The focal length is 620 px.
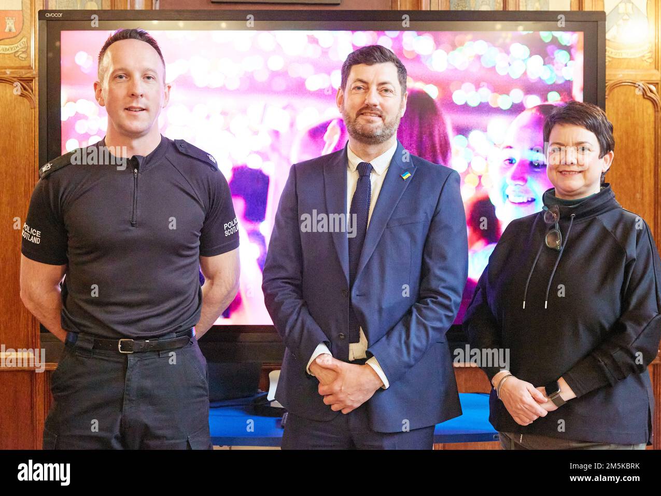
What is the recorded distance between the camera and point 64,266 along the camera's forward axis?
208 cm

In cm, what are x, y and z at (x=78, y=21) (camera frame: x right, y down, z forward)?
(-112, -100, 274)

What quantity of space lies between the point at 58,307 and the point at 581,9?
281 centimetres

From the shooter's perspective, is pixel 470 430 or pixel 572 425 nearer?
pixel 572 425

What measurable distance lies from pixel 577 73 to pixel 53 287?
2359 mm

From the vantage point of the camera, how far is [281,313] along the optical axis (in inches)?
80.9

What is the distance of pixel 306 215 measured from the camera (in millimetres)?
2115

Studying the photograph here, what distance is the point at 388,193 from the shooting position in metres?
2.07

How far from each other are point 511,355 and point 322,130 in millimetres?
1308

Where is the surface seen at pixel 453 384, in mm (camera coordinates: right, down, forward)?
(417, 460, 2095)

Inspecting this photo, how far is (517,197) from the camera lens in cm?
281

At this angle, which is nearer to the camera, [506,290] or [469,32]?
[506,290]

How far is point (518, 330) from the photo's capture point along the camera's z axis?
6.71ft

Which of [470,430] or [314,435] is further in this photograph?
[470,430]

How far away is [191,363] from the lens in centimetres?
200

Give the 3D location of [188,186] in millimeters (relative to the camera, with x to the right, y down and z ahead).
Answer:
(-470, -205, 2049)

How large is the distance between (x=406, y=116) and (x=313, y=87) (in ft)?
1.43

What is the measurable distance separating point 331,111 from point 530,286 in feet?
4.10

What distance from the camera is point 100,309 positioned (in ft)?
6.37

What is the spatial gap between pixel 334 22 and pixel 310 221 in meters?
1.14

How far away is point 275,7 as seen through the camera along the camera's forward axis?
3.27 meters
